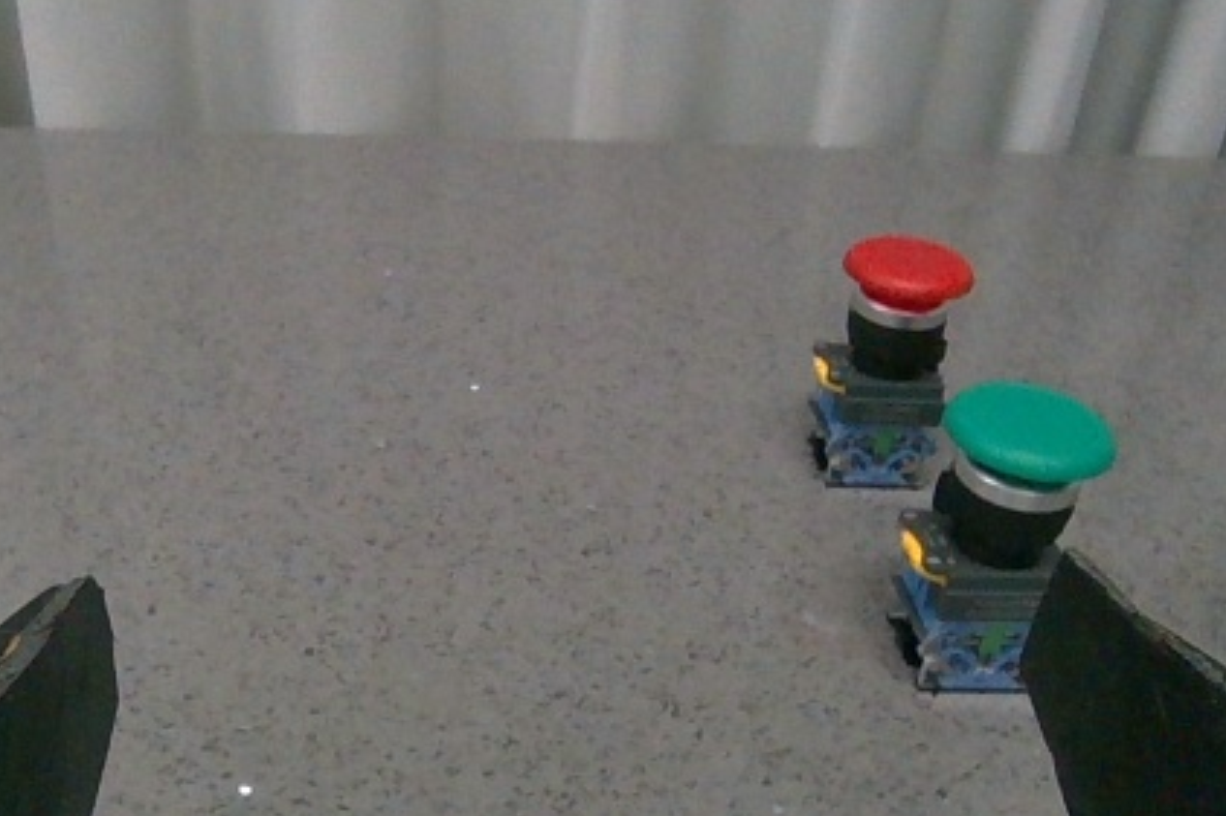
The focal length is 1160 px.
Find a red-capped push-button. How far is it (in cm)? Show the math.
Pixel: (907, 274)
Edge pixels: (849, 274), (971, 274)
Size in the image = 971 - 849 = 122 px
Real size ≈ 3.5 cm
Distance = focal length * real size / size in the image = 1160 * 3.5 / 122 = 33.3 cm
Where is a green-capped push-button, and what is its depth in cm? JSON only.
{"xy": [1032, 434], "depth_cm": 27.1}
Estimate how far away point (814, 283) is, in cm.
51.6
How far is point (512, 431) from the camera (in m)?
0.406
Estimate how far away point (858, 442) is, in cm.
37.1
